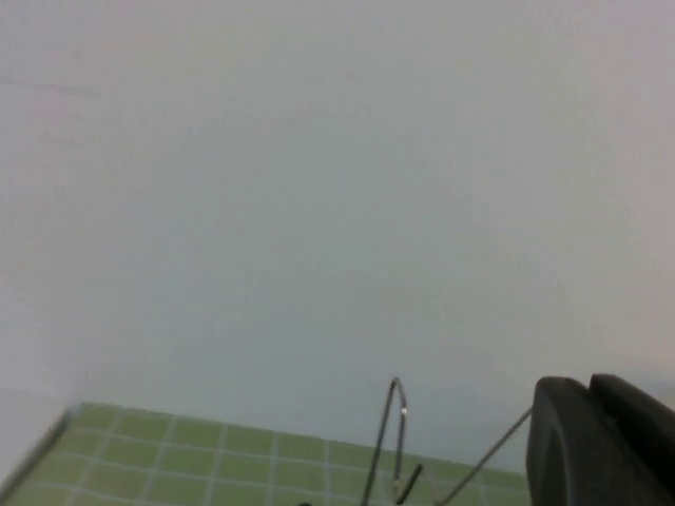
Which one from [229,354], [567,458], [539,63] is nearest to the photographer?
[567,458]

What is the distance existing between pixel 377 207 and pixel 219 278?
0.530ft

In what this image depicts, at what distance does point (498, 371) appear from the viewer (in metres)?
0.62

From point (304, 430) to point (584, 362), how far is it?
284mm

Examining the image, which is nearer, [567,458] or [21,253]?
[567,458]

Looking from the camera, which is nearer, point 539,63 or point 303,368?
point 539,63

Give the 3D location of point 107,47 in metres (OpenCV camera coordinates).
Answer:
(-0.182, -0.172, 0.517)

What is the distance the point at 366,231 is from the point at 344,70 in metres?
0.14

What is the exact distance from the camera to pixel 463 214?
564 millimetres

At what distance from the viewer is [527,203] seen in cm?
56.2

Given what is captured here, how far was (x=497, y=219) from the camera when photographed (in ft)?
1.86

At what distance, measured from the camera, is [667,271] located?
1.932 feet

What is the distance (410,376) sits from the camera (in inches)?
24.65

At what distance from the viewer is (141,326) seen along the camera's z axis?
61.0 cm

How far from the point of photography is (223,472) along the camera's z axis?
0.57 metres

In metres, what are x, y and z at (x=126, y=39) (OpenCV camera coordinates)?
(-0.166, -0.178, 0.515)

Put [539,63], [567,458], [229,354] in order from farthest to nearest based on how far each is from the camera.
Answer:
[229,354] → [539,63] → [567,458]

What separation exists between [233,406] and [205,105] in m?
0.30

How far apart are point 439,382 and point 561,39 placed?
12.85 inches

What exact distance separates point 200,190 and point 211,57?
4.41 inches

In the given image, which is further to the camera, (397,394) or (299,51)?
(397,394)

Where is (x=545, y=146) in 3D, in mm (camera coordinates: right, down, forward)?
(178, -97, 538)

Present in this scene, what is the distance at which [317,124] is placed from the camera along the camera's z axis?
534 millimetres
